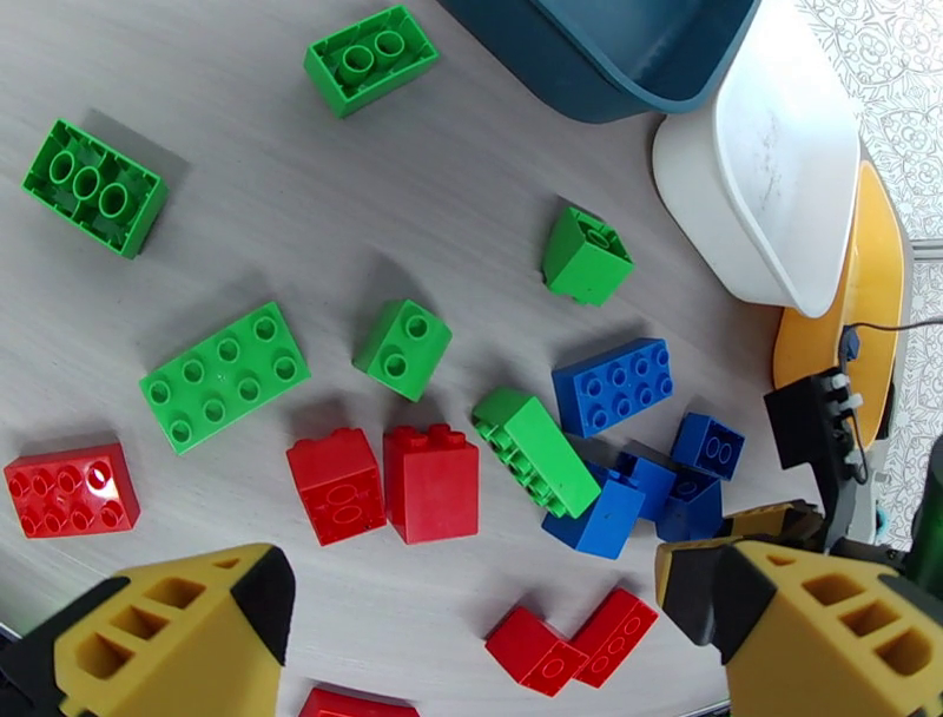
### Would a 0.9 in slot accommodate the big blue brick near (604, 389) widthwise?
no

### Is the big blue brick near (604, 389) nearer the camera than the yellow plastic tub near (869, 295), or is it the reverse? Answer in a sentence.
Depth-wise, of the big blue brick near (604, 389) and the yellow plastic tub near (869, 295), the nearer is the big blue brick.

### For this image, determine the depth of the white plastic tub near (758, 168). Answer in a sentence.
From the lens, the white plastic tub near (758, 168) is about 32.2 cm away.

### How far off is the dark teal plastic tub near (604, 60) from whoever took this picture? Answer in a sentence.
The distance between the lens and the dark teal plastic tub near (604, 60) is 16.9 cm.

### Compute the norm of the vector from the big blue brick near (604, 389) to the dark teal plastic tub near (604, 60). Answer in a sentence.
As the crow flies, the big blue brick near (604, 389) to the dark teal plastic tub near (604, 60) is 15.3 cm.

